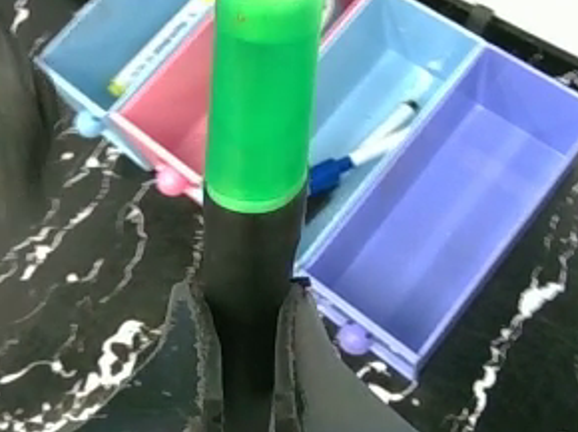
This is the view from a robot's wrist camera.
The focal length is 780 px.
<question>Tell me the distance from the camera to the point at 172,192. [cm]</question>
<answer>48</answer>
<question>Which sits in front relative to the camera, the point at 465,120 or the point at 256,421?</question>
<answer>point at 256,421</answer>
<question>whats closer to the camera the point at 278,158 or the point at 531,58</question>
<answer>point at 278,158</answer>
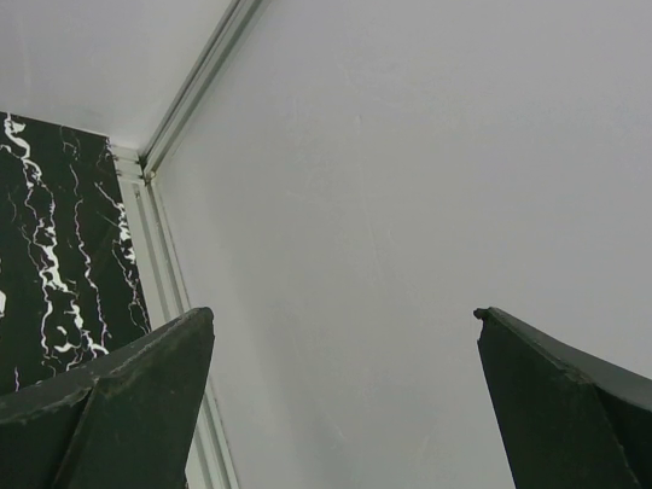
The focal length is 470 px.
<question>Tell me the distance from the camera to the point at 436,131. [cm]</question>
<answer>41</answer>
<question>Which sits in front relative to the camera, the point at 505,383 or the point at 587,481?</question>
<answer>point at 587,481</answer>
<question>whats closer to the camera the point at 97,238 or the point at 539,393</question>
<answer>point at 539,393</answer>
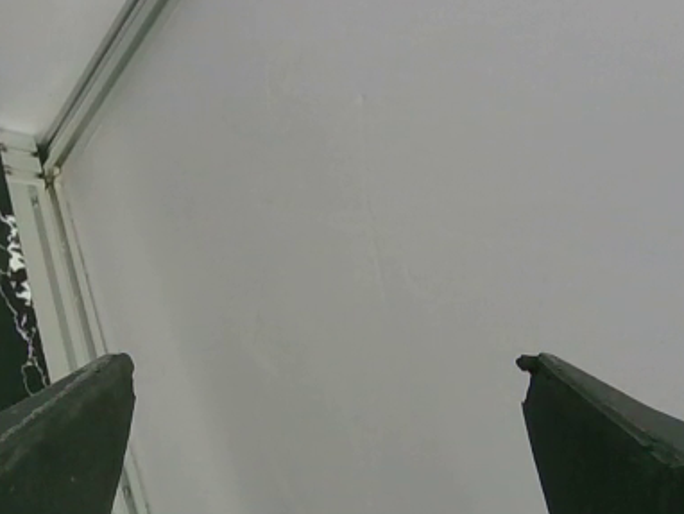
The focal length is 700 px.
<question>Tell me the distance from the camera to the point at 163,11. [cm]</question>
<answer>65</answer>
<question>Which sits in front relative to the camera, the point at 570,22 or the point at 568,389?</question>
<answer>point at 568,389</answer>
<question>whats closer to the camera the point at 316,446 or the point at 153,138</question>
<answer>point at 316,446</answer>
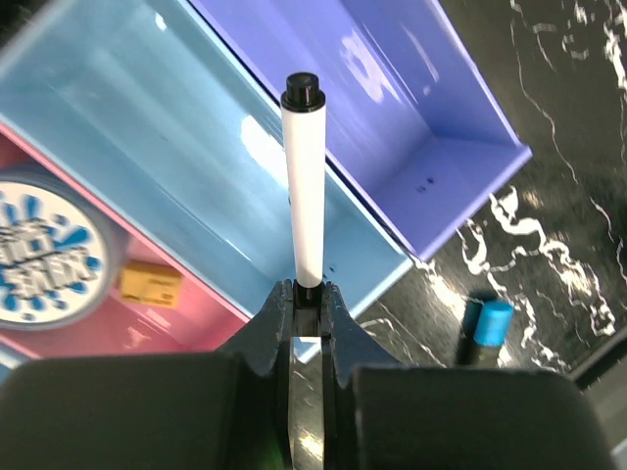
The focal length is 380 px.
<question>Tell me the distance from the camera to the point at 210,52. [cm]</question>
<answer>20</answer>
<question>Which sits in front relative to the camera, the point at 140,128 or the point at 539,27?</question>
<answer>point at 140,128</answer>
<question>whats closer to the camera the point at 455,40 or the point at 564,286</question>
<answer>point at 455,40</answer>
